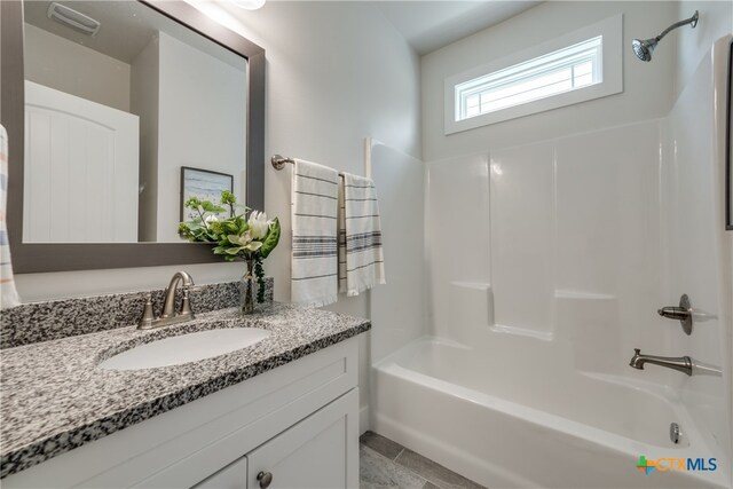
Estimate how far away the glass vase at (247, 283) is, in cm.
104.8
